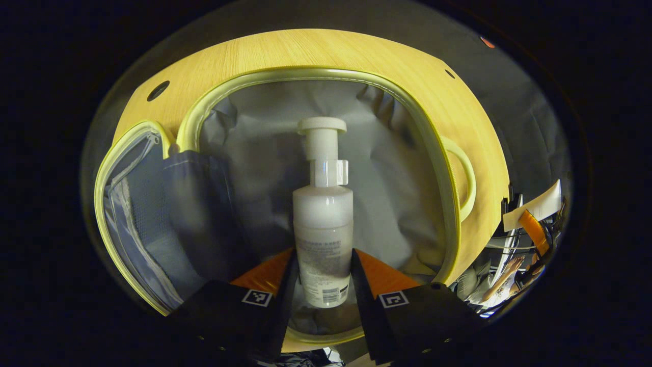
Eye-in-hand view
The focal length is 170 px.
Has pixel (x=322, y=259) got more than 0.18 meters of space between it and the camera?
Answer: Nope
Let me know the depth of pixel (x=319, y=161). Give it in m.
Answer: Roughly 0.092 meters.
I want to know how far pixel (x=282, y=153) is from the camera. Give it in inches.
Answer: The depth is 5.7 inches.
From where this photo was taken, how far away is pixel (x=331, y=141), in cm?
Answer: Its depth is about 9.3 centimeters.
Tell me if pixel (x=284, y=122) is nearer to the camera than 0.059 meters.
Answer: Nope
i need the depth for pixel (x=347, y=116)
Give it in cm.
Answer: Looks like 15.8 centimeters.
